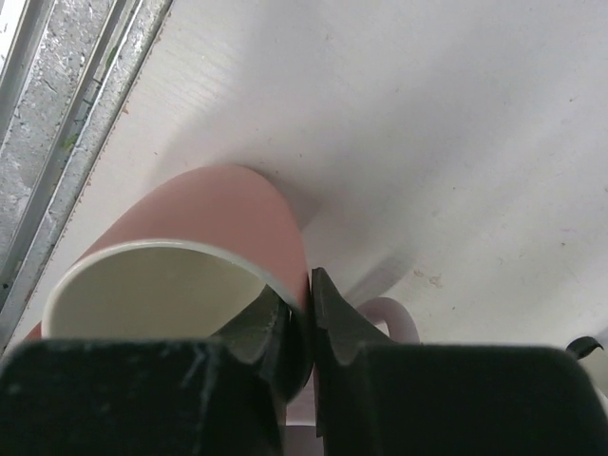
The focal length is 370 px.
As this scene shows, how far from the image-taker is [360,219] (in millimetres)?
212

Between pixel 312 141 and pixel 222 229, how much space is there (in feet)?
0.321

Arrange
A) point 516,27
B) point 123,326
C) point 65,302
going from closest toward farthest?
point 65,302 < point 123,326 < point 516,27

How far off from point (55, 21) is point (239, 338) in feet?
0.561

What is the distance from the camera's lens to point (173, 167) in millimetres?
191

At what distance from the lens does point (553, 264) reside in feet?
0.770

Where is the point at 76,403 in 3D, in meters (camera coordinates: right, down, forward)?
(-0.020, 0.015, 0.031)

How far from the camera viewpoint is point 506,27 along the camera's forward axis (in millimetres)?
171

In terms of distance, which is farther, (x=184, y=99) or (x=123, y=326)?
(x=184, y=99)

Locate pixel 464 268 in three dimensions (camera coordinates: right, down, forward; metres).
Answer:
(0.100, 0.024, 0.231)

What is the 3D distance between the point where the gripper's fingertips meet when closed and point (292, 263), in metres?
0.029

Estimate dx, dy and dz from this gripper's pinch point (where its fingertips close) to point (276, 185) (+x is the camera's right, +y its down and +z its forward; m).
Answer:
(-0.014, -0.042, 0.050)

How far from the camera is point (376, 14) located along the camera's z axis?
16.6 cm

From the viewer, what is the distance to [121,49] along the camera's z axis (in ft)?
0.545

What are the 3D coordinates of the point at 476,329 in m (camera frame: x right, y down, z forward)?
(0.119, 0.068, 0.255)

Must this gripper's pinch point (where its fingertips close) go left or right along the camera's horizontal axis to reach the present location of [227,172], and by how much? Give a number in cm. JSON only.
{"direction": "left", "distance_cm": 3.3}

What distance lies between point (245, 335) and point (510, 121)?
18.2 centimetres

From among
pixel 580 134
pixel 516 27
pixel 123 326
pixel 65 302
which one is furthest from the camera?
pixel 580 134

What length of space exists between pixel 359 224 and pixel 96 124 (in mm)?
146

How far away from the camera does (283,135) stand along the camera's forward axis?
0.188 m

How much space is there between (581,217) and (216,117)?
0.718 feet

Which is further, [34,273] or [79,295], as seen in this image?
[34,273]

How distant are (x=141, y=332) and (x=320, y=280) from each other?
0.077 metres

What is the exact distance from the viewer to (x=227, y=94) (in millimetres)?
177

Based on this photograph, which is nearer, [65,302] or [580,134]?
[65,302]

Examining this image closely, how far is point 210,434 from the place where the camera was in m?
0.030

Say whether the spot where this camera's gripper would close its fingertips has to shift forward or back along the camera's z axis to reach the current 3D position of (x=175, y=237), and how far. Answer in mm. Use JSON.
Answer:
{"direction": "back", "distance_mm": 53}
